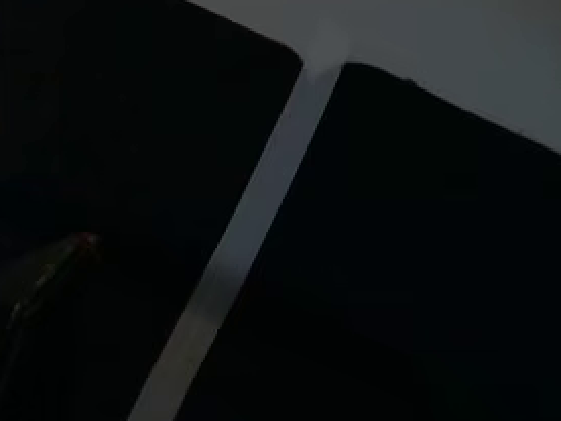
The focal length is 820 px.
In the actual world, the point at x=377, y=123 is how far from the point at x=295, y=66 in mm?
Answer: 83 millimeters
Give the depth of the point at x=301, y=33 relative to the camera. In mm, please.
Answer: 689 millimeters
The point at x=419, y=15 is how far from the camera in mm?
Answer: 703 millimeters
How far apart, point to point, are the point at x=537, y=157 and the point at x=301, y=33 in mm?
Answer: 225 millimeters
Is the separation between the point at x=395, y=96 and the camera under 1000 millimeters? (yes/no)
Answer: yes
is the point at x=537, y=157 closer than 400 millimeters to the camera
(yes/no)
Answer: no
i need the depth for the point at x=303, y=45
In mm, please.
Answer: 686 millimeters
What depth does the camera see the point at x=295, y=66 at in mm?
Answer: 681 millimeters
